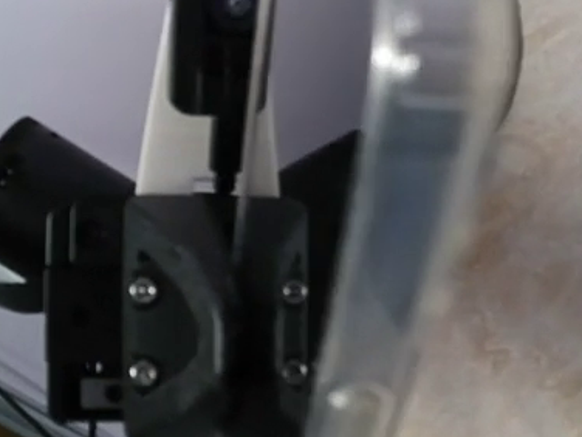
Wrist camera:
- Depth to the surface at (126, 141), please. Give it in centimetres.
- 72.9 centimetres
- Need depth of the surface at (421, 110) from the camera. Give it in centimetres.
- 6.5 centimetres
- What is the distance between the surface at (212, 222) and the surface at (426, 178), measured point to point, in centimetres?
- 12.7 centimetres
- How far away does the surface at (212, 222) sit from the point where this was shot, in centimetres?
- 19.2 centimetres
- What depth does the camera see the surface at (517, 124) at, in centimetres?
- 54.8 centimetres
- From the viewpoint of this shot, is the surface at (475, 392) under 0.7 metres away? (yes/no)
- yes
